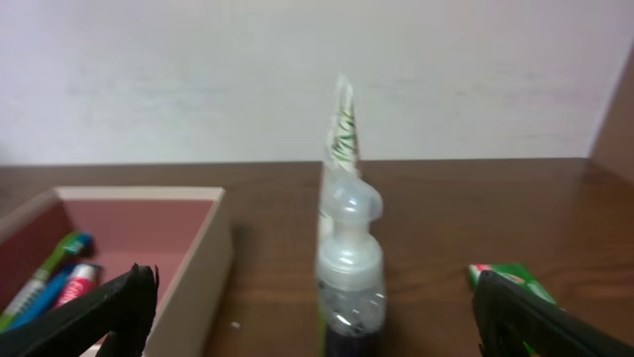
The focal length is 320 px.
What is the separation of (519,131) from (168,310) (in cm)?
63.8

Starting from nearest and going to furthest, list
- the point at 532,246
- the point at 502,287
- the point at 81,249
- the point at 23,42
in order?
1. the point at 502,287
2. the point at 81,249
3. the point at 532,246
4. the point at 23,42

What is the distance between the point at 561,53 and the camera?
53.1 cm

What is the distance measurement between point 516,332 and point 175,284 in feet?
0.688

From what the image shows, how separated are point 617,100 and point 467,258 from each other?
449 millimetres

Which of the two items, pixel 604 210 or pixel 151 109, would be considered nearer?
pixel 604 210

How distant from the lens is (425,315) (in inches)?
12.15

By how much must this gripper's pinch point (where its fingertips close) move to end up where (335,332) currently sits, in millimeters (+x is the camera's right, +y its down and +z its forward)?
(13, 60, 101)

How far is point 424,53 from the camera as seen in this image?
533 mm

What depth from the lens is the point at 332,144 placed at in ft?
0.899

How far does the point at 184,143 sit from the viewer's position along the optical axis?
611 millimetres

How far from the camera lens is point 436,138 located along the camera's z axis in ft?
1.981

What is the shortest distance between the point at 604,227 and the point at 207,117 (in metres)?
0.631

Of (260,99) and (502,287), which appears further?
(260,99)

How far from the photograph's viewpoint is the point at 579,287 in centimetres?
33.7

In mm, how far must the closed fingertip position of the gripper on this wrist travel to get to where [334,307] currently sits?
111

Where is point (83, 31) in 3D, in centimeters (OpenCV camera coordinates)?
(-37.4, -23.7, 51.7)

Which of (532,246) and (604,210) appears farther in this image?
(604,210)

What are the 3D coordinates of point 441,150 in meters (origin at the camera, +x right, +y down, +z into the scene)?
(0.244, -0.052, 0.615)

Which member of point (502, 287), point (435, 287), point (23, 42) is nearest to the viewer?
point (502, 287)

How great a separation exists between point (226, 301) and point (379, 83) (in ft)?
1.383

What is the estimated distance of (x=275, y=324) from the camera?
0.995 feet

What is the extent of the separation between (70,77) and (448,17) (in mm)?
643

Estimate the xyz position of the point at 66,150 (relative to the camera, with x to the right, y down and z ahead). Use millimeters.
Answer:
(-481, -52, 619)

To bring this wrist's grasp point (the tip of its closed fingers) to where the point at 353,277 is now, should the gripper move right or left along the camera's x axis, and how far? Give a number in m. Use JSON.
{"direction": "right", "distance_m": 0.023}

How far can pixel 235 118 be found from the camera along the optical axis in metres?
0.588

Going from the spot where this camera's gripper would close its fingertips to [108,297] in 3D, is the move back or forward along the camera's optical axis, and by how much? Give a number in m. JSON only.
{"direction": "back", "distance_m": 0.020}
